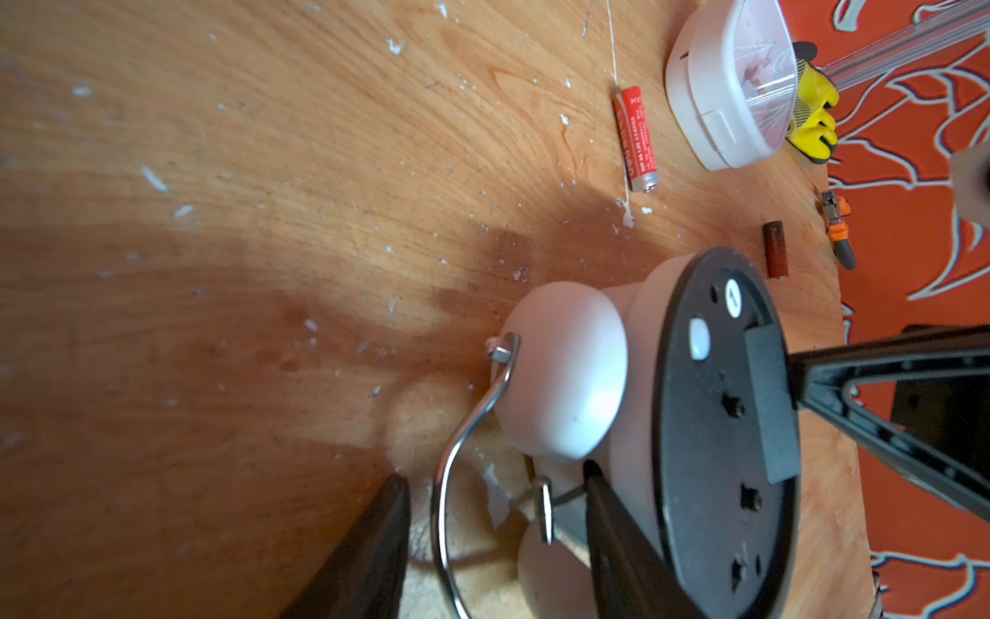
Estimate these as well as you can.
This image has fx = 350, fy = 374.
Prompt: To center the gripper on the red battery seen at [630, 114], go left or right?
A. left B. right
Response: B

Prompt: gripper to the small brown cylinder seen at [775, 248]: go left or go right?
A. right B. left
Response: A

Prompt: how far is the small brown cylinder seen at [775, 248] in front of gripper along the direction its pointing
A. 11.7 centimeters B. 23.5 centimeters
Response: B

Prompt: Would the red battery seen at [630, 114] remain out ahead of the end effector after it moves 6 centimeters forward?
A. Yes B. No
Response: A

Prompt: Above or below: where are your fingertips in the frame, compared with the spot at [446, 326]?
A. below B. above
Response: A

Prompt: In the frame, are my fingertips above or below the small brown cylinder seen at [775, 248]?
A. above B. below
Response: B

